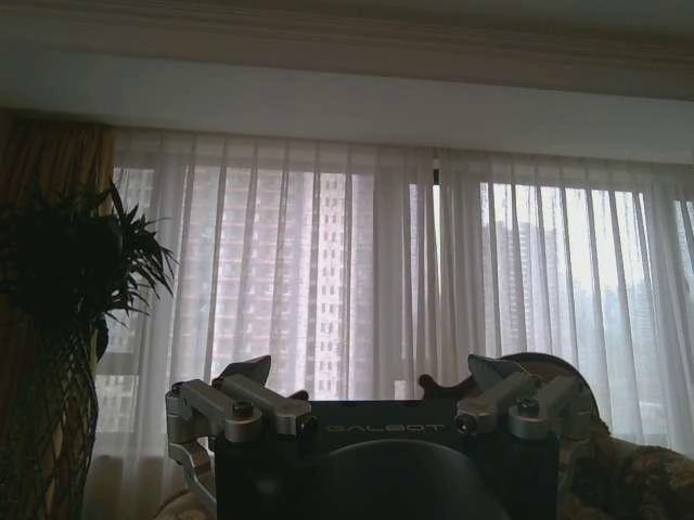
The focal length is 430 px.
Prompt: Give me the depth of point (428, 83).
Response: Maybe 184.2 cm.

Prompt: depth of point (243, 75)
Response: Maybe 181.5 cm.

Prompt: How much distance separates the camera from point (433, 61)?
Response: 180.9 cm from the camera.

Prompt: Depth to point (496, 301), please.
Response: Roughly 256.3 cm.

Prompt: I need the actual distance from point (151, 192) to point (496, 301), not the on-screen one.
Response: Close to 213.2 cm.

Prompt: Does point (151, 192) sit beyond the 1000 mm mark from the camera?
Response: yes

